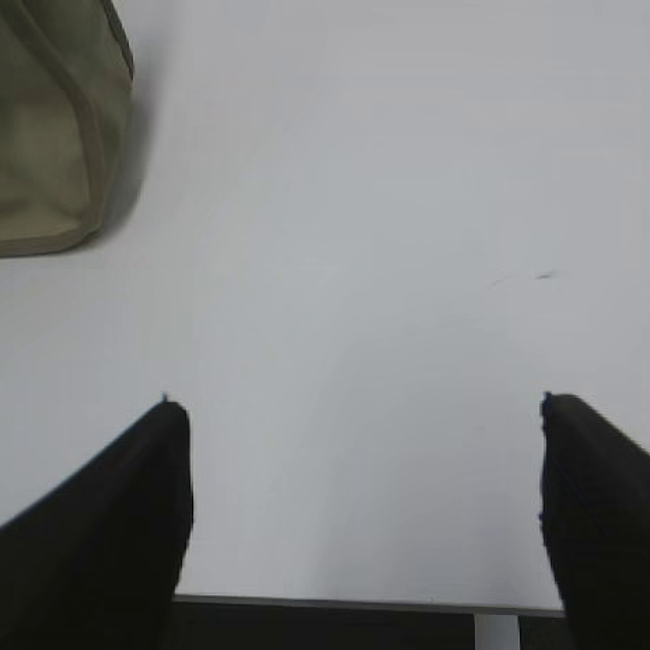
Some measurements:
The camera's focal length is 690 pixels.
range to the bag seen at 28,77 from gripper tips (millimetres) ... 323
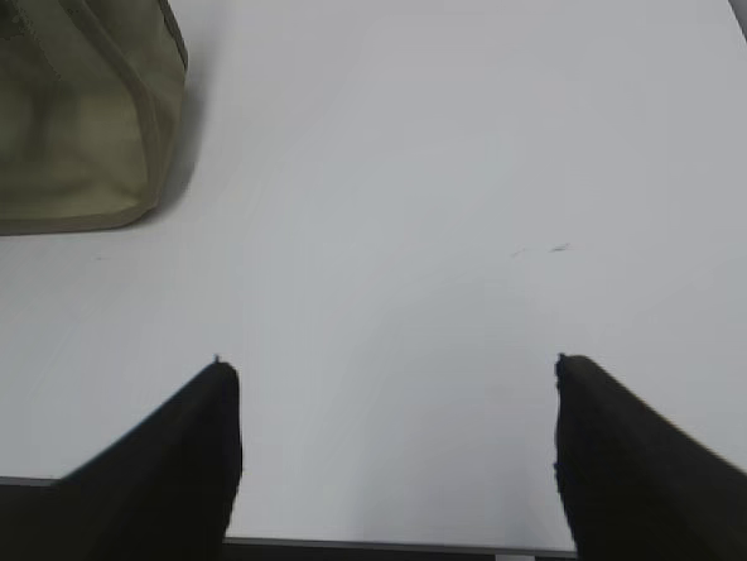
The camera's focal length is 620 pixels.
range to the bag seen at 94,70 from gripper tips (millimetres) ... 322
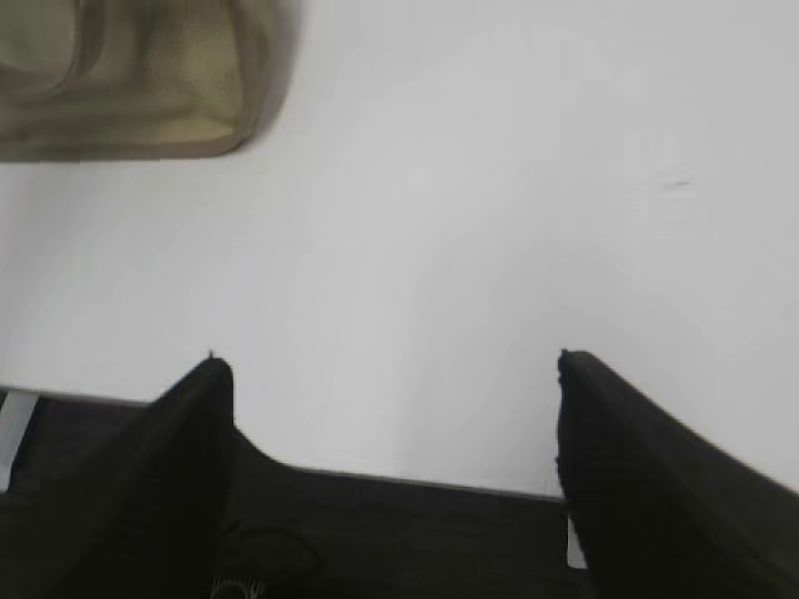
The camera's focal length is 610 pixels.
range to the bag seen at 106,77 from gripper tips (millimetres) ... 335
